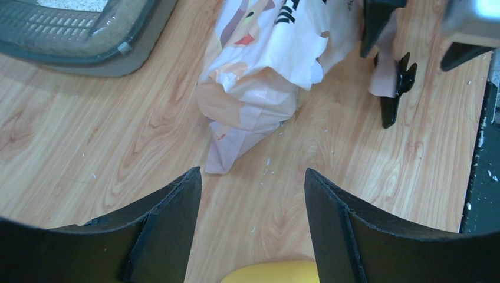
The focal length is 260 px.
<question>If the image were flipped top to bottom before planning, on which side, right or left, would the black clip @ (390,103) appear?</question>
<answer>right</answer>
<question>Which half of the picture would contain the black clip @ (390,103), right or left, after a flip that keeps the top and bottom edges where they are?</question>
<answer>left</answer>
